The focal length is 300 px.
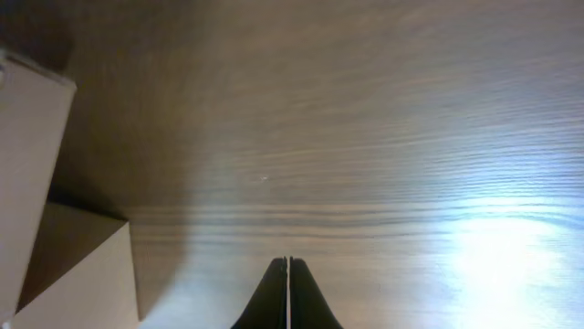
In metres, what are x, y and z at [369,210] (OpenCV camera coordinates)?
(0.055, 0.033, 0.205)

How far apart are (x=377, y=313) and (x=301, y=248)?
0.09m

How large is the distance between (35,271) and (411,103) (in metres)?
0.26

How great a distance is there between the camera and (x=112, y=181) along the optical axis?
0.788 feet

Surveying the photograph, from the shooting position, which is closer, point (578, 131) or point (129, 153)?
point (578, 131)

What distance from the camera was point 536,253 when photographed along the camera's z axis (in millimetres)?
194

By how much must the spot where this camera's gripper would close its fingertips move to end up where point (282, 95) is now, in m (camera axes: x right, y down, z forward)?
(-0.004, -0.078, 0.092)

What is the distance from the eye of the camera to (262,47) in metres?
0.18

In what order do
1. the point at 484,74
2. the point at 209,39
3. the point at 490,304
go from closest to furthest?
1. the point at 484,74
2. the point at 209,39
3. the point at 490,304

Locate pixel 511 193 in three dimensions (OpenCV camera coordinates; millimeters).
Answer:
(138, 18, 182)

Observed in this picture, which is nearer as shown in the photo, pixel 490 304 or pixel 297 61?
pixel 297 61

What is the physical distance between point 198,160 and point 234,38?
89 millimetres

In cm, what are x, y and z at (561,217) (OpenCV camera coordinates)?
(16.8, 3.4, 18.1)

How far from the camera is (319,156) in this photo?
0.648 ft

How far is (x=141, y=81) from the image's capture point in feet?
0.66

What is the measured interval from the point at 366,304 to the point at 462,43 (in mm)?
198

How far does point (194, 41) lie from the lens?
0.606 ft

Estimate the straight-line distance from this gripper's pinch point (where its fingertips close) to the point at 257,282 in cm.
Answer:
17.2

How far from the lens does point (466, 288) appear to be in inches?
8.41

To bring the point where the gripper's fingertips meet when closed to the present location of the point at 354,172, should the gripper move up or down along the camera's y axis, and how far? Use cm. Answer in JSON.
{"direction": "up", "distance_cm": 2.9}

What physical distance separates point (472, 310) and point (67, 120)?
340 mm

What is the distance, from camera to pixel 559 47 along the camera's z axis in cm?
15.0

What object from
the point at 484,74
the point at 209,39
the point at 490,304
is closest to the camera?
the point at 484,74

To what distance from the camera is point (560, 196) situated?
0.18m

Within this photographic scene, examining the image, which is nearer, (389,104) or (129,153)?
(389,104)

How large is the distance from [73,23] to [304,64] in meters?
0.16

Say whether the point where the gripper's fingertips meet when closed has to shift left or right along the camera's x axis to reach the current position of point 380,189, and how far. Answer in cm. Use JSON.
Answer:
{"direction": "right", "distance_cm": 6.1}
